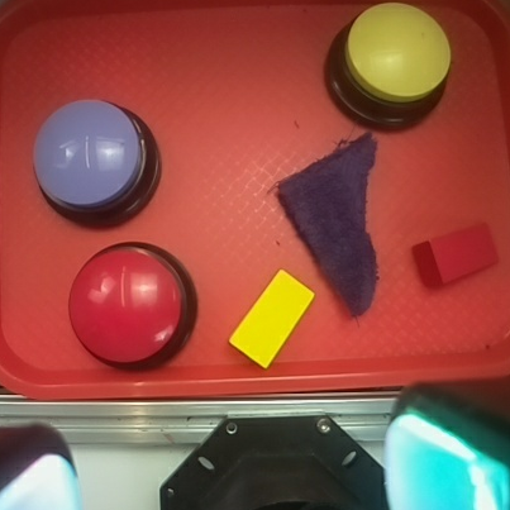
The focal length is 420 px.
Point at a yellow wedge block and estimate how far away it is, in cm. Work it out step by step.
Location: (272, 318)
Edges: (247, 355), (299, 282)
Size in pixels = sqrt((299 - 247)^2 + (355 - 282)^2) = 90 px
Physical size: about 6.0 cm
Distance = focal length * physical size / size in pixels = 420 * 6.0 / 90 = 28.0 cm
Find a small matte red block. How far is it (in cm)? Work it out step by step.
Location: (456, 255)
Edges: (418, 269), (492, 244)
Size in pixels = sqrt((492 - 418)^2 + (269 - 244)^2) = 78 px
Physical size: about 5.7 cm
Distance = focal length * physical size / size in pixels = 420 * 5.7 / 78 = 30.7 cm
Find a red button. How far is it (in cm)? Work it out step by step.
Location: (127, 303)
Edges: (85, 347), (167, 264)
Size in pixels = sqrt((167 - 85)^2 + (347 - 264)^2) = 117 px
Physical size: about 7.4 cm
Distance = focal length * physical size / size in pixels = 420 * 7.4 / 117 = 26.6 cm
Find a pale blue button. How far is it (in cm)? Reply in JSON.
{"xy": [90, 152], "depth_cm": 26.7}
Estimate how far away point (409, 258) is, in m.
0.30
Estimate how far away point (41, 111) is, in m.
0.30
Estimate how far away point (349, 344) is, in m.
0.29
